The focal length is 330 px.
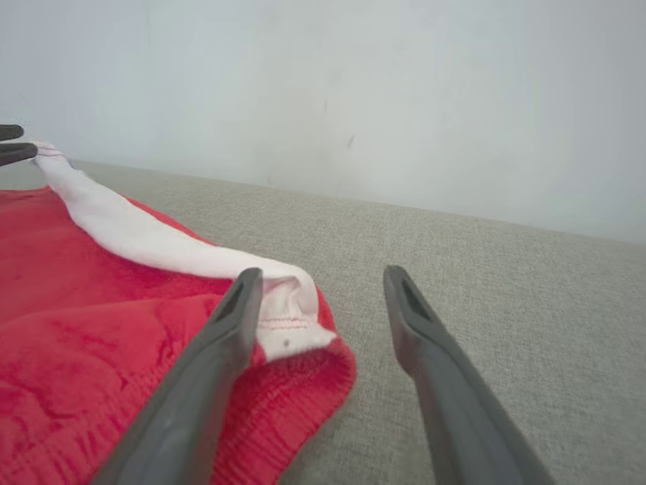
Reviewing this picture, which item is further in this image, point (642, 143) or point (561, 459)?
point (642, 143)

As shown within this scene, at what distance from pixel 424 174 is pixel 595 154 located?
0.184 metres

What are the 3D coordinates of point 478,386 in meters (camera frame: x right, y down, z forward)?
(0.032, 0.030, 0.065)

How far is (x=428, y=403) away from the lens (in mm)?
68

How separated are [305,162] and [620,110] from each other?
1.177 feet

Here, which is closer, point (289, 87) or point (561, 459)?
point (561, 459)

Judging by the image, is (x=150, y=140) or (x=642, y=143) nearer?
(x=642, y=143)

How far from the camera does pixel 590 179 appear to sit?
36.0cm

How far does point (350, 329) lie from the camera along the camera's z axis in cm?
15.6

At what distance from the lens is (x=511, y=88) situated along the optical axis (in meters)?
0.348

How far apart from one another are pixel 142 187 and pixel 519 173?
15.75 inches

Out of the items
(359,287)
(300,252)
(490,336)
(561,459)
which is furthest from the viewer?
(300,252)

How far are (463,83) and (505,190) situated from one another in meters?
0.135

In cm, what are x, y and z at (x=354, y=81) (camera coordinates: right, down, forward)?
(3.7, -18.9, 40.3)

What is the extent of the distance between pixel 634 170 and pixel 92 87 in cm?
74.6

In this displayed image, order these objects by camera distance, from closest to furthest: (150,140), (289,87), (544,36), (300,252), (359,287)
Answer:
(359,287) → (300,252) → (544,36) → (289,87) → (150,140)

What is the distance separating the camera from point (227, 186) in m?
0.315

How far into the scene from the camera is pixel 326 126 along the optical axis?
0.440m

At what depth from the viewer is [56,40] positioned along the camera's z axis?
517mm

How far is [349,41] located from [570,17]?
0.217m

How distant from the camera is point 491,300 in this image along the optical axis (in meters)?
0.177

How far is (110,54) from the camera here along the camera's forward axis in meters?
0.498

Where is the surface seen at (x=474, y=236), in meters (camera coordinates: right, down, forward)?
(0.112, -0.005, 0.241)
